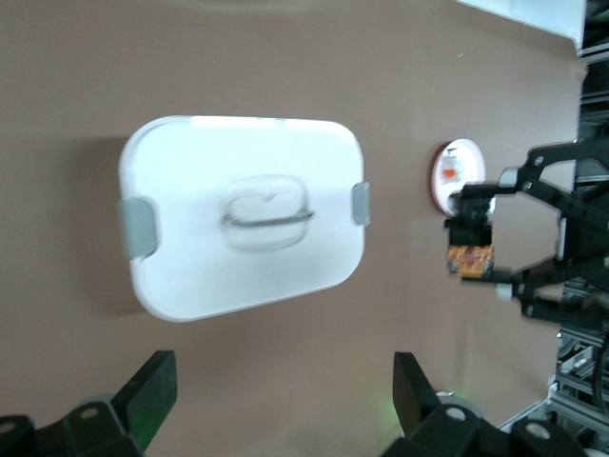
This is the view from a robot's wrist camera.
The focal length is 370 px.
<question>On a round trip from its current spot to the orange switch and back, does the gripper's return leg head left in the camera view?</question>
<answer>yes</answer>
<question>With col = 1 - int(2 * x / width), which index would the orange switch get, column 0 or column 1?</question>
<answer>column 0</answer>
